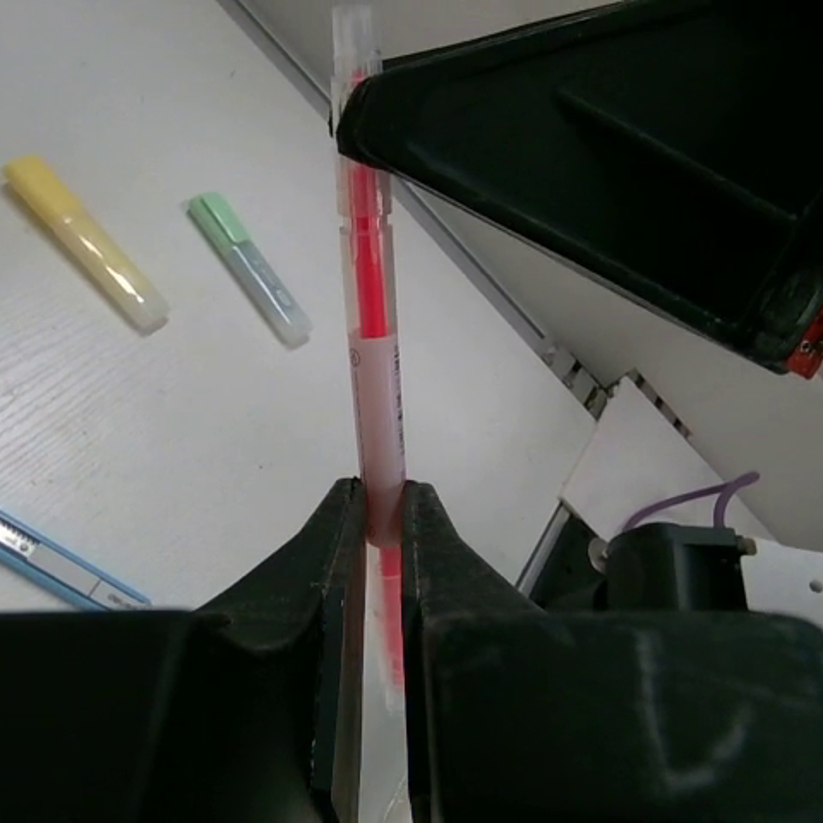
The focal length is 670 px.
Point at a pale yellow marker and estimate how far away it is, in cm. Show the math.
Pixel: (31, 179)
Opposite edges: (15, 159), (160, 326)
Span in the image = √((160 − 15)² + (326 − 159)²) = 221 px
Physical span ≈ 12.2 cm
Depth = focal length × physical span / span in the image = 670 × 12.2 / 221 = 37.0 cm
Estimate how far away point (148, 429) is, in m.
0.372
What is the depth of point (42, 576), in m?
0.308
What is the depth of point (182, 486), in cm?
37.0
